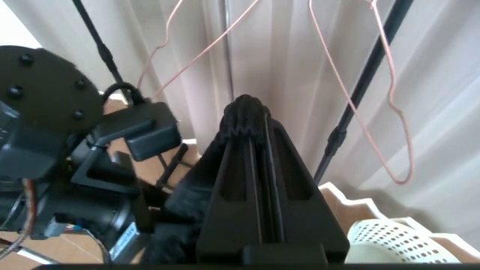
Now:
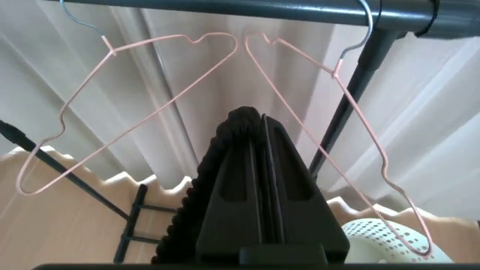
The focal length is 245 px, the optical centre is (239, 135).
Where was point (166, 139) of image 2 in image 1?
[215, 99]
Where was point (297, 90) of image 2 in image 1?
[347, 61]
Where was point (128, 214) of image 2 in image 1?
[167, 165]
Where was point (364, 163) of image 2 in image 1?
[402, 161]
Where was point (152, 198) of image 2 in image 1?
[189, 156]
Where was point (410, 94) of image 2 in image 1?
[465, 81]
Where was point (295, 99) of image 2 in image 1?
[343, 71]
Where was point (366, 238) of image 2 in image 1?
[387, 246]
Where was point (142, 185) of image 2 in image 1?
[184, 144]
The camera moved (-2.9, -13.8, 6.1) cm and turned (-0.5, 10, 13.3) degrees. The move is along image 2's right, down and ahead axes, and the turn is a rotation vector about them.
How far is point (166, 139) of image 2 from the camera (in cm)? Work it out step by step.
In image 1: (215, 99)
Lens distortion: small
Without the rotation = (215, 99) rotated by (0.5, -10, -13.3) degrees = (163, 107)
Shift in y = 107 - 139 = -32 px
Pixels from centre = 107 - 135 = -28 px
Depth = (focal length * move down - pixels from centre * move ahead) / shift = (245 * (-13.8) - (-28) * 6.1) / (-32) = (-3381 - (-170.8)) / (-32) = -3210.2 / (-32) = 100.3 cm
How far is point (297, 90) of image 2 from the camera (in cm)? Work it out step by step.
In image 1: (347, 61)
Lens distortion: small
Without the rotation = (347, 61) rotated by (0.5, -10, -13.3) degrees = (281, 46)
Shift in y = 46 - 90 = -44 px
Pixels from centre = 46 - 135 = -89 px
Depth = (focal length * move down - pixels from centre * move ahead) / shift = (245 * (-13.8) - (-89) * 6.1) / (-44) = (-3381 - (-542.9)) / (-44) = -2838.1 / (-44) = 64.5 cm
